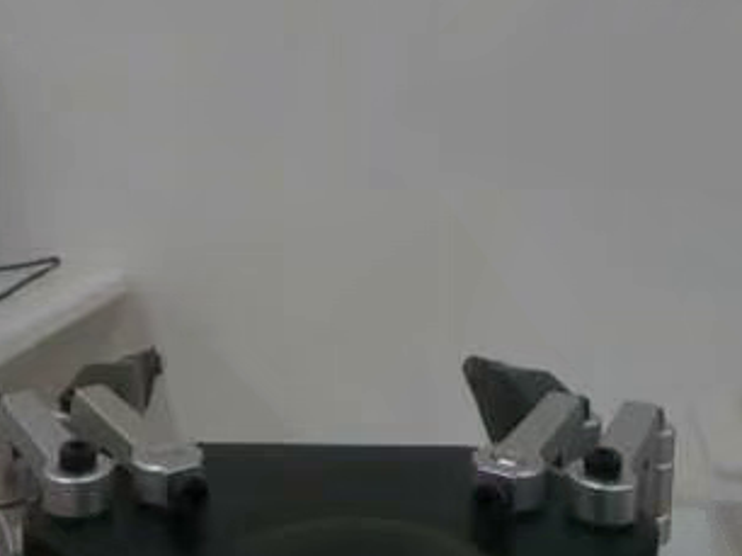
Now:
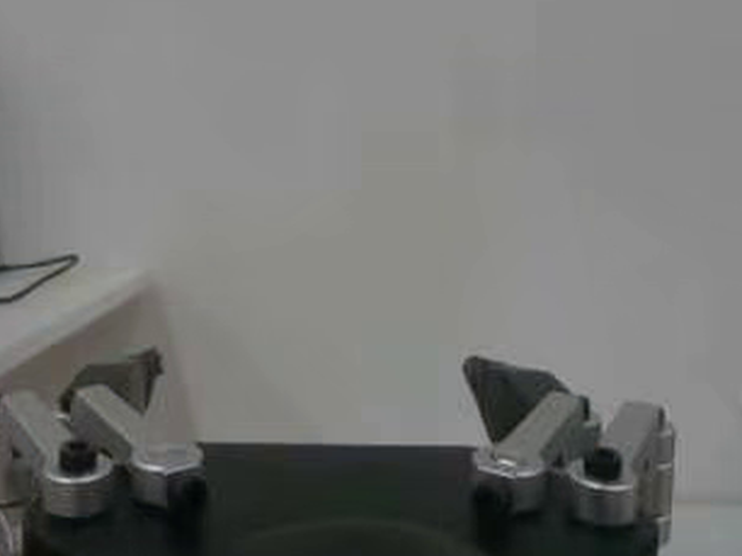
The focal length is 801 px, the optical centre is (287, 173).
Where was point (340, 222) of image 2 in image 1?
[319, 227]
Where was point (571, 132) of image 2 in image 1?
[544, 142]
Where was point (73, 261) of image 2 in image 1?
[56, 262]
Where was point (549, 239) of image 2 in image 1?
[522, 246]
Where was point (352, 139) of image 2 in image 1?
[331, 146]
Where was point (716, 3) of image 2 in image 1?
[686, 19]
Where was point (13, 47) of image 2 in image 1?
out of view
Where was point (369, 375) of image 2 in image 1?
[345, 378]
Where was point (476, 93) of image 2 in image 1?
[452, 103]
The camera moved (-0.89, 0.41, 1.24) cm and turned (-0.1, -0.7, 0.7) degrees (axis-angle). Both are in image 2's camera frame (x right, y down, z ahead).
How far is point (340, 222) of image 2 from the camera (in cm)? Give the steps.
Match in image 1: (319, 227)
Lens distortion: small
Without the rotation = (319, 227) rotated by (0.1, 0.7, -0.7) degrees = (329, 225)
Shift in x = 329 − 340 = -11 px
Pixels from centre = 329 − 287 = 42 px
Depth = (focal length × move right − pixels from centre × move ahead) / shift = (801 × (-0.89) − 42 × 1.24) / (-11) = (-712.89 − 52.08) / (-11) = -764.97 / (-11) = 69.5 cm
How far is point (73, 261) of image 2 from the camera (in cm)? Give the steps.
Match in image 1: (56, 262)
Lens distortion: small
Without the rotation = (56, 262) rotated by (0.1, 0.7, -0.7) degrees = (68, 263)
Shift in x = 68 − 73 = -5 px, too small to triangulate
Depth by eye ≈ 75.1 cm
